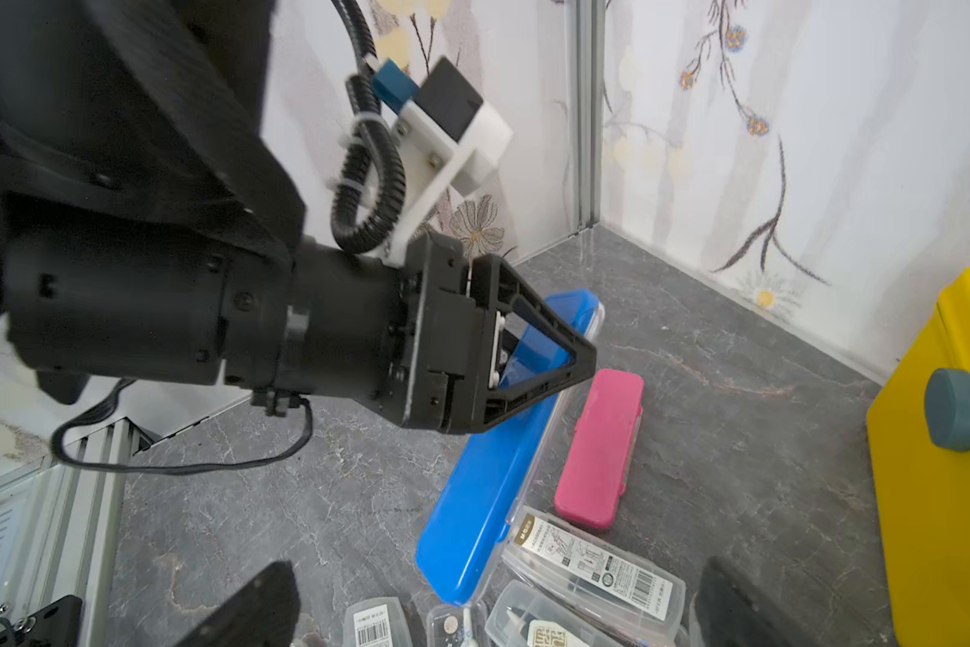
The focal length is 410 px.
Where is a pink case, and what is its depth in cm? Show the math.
Location: (591, 488)
Edges: (573, 439), (630, 456)
Size in the image = √((630 - 573)² + (456 - 439)²) = 59 px
Physical size ≈ 5.3 cm
Depth = focal length × physical size / size in the image = 410 × 5.3 / 59 = 36.8 cm
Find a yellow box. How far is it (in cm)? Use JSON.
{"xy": [969, 508], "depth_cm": 23.2}
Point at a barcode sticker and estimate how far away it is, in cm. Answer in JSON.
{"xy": [624, 579], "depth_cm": 28.5}
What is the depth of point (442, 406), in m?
0.155
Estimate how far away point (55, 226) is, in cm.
10.9
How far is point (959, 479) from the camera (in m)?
0.244
